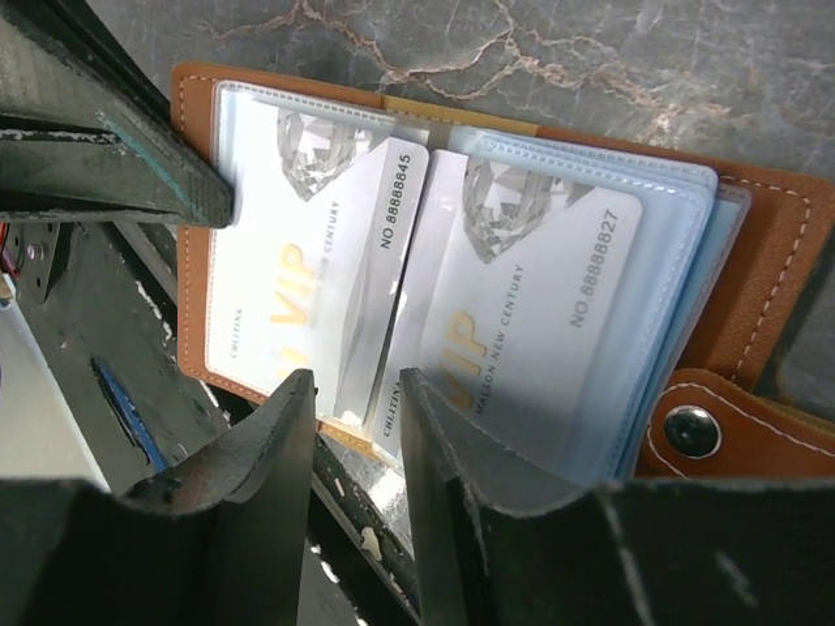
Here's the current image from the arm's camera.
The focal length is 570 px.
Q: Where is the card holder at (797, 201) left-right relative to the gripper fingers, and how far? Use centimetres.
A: 7.8 centimeters to the right.
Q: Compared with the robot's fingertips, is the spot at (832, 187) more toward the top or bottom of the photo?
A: Top.
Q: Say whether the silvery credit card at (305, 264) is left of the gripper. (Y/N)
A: Y.
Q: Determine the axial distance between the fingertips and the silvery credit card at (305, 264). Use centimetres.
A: 3.2 centimeters.
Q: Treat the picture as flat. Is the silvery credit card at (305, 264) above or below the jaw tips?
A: Above.
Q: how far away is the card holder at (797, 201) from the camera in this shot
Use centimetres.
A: 9.9 centimeters.
